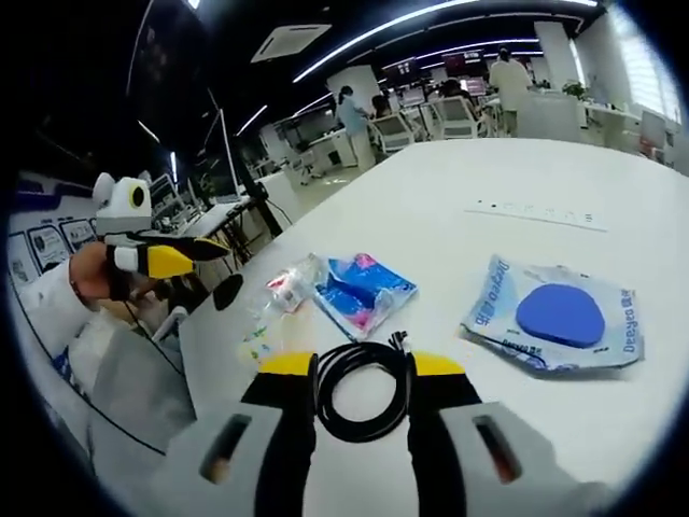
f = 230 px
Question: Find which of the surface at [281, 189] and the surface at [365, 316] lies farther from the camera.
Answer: surface at [281, 189]

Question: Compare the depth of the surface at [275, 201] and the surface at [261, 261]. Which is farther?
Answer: surface at [275, 201]

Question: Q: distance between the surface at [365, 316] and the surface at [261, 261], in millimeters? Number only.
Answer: 374

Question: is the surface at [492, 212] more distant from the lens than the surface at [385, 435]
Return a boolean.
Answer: true

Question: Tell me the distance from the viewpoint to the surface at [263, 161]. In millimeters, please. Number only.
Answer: 4982

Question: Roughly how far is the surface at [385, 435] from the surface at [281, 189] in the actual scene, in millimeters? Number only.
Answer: 2038

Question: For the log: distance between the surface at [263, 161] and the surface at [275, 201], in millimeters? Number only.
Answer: 3928

